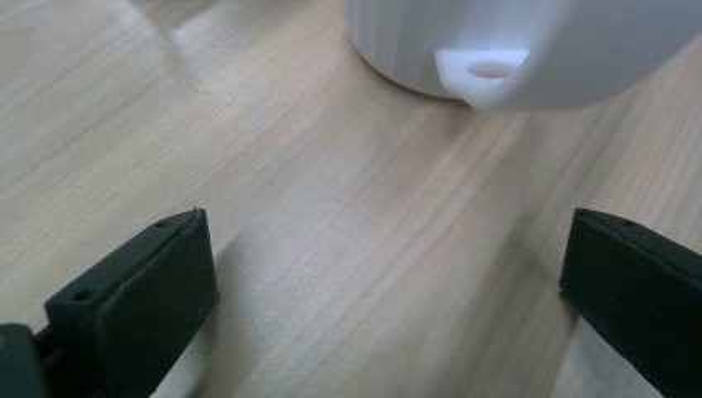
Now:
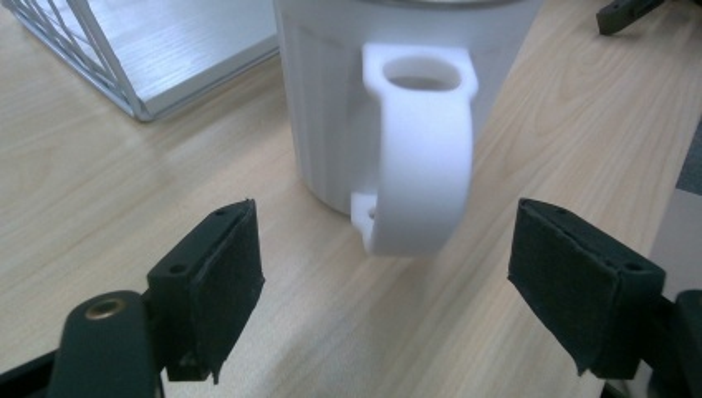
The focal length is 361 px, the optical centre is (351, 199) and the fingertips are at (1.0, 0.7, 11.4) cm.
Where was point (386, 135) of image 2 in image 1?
out of view
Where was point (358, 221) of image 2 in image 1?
[454, 82]
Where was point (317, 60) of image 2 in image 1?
out of view
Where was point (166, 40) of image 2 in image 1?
out of view
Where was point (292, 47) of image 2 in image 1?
out of view
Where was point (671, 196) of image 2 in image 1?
out of view
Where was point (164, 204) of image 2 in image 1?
[179, 90]
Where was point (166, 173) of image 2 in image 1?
[177, 53]
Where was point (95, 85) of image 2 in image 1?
out of view
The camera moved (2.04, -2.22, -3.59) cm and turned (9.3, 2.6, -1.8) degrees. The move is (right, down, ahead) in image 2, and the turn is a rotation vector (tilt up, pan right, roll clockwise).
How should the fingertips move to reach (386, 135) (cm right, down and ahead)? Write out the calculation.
Same point in image 1: out of view, so can't triangulate
Depth by eye ~ 7.8 cm
Right of the camera = (x - centre x) * depth / focal length = (386 - 351) * 7.8 / 361 = 0.8 cm
Down from the camera = (y - centre y) * depth / focal length = (135 - 199) * 7.8 / 361 = -1.4 cm
From the fingertips = (right, down, depth) - fingertips = (0.8, -1.4, 7.8) - (1.0, 0.7, 11.4) = (-0.2, -2.1, -3.6) cm
Would closing now pinch that exact spot? no
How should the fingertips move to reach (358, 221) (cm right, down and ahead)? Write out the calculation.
Same point in image 1: (454, 82)
Lens distortion: small
With the camera's turn undone = (454, 82) rotated by (-9.3, -2.6, 1.8) degrees = (436, 148)
Shift in x = 436 - 358 = 78 px
Pixels from centre = 436 - 351 = 85 px
Depth = (focal length * move right - pixels from centre * move ahead) / shift = (361 * 2.04 - 85 * (-3.59)) / 78 = (736.44 - (-305.15)) / 78 = 1041.59 / 78 = 13.4 cm
Right of the camera = (x - centre x) * depth / focal length = (358 - 351) * 13.4 / 361 = 0.3 cm
Down from the camera = (y - centre y) * depth / focal length = (221 - 199) * 13.4 / 361 = 0.8 cm
From the fingertips = (right, down, depth) - fingertips = (0.3, 0.8, 13.4) - (1.0, 0.7, 11.4) = (-0.7, 0.1, 2.0) cm
Would closing now pinch that exact spot? no
